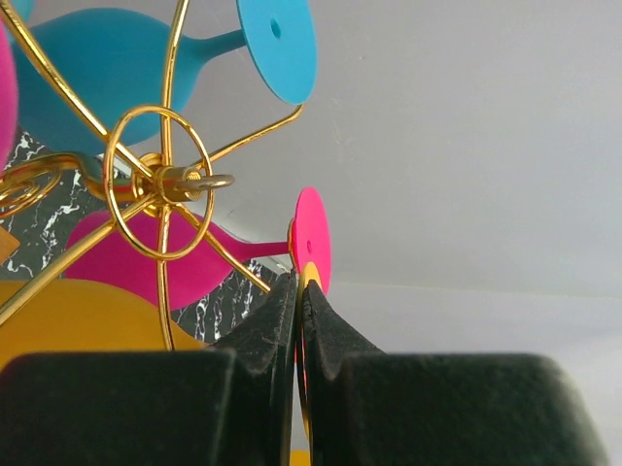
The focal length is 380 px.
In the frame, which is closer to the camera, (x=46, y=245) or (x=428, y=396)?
(x=428, y=396)

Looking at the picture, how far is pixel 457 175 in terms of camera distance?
494 mm

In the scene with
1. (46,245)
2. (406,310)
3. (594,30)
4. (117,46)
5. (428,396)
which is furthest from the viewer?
(406,310)

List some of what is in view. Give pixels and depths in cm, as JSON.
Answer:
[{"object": "rack", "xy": [160, 185], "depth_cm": 13.5}]

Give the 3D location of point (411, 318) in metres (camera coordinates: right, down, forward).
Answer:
(0.266, 0.207, 0.942)

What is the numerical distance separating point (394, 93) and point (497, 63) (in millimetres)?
92

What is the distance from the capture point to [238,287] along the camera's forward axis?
75.5 cm

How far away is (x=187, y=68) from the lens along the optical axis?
0.207 m

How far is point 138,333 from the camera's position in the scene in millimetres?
177

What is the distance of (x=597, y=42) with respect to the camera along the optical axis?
0.961 ft

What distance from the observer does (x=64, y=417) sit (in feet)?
0.100

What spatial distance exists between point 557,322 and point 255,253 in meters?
0.835

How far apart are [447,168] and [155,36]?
0.384m

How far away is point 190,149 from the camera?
49.6 centimetres

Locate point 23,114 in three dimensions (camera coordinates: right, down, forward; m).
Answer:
(-0.160, -0.069, 0.214)

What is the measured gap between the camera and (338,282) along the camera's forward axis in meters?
1.043

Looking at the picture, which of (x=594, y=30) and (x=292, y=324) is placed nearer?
(x=292, y=324)

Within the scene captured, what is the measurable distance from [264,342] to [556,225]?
637mm
